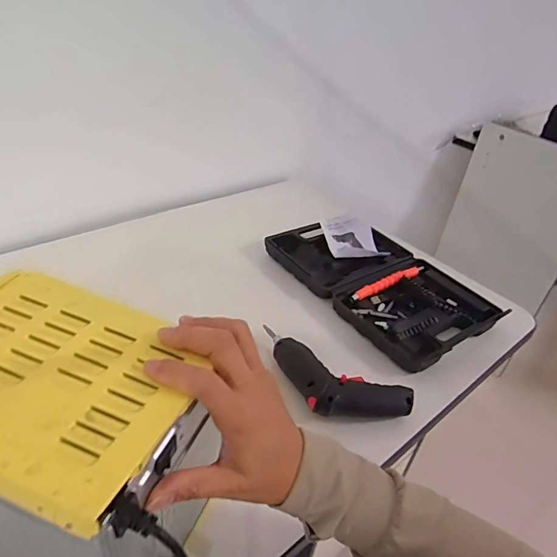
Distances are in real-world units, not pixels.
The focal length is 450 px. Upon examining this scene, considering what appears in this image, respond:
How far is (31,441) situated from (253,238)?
620mm

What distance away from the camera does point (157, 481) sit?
0.271 meters

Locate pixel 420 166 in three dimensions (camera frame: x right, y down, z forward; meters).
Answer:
(0.574, -0.451, 1.829)

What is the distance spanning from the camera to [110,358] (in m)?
0.310

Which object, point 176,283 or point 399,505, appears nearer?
point 399,505

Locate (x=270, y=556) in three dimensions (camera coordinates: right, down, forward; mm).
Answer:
(-7, 241, 393)

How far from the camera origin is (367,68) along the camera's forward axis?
1.777m

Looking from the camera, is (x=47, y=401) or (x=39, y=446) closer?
(x=39, y=446)

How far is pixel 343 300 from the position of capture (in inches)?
27.27

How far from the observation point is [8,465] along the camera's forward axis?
241mm

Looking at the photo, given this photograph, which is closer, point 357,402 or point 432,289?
point 357,402

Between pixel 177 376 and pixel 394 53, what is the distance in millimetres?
1743

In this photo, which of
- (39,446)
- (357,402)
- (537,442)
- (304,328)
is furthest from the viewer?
(537,442)

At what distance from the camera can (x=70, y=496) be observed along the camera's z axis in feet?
0.745

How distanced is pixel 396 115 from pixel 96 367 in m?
1.757

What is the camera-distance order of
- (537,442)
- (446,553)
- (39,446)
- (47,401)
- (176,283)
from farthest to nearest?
(537,442) > (176,283) > (446,553) > (47,401) > (39,446)

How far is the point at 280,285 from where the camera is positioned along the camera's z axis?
0.732 metres

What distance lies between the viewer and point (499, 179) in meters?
1.636

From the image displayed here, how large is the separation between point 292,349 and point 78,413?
32.1 centimetres

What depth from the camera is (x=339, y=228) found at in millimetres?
839

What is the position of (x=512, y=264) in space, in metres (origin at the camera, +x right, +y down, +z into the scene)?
(0.941, -0.055, 1.817)

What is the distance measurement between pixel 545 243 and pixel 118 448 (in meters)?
1.762

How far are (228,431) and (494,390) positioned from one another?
2.037m
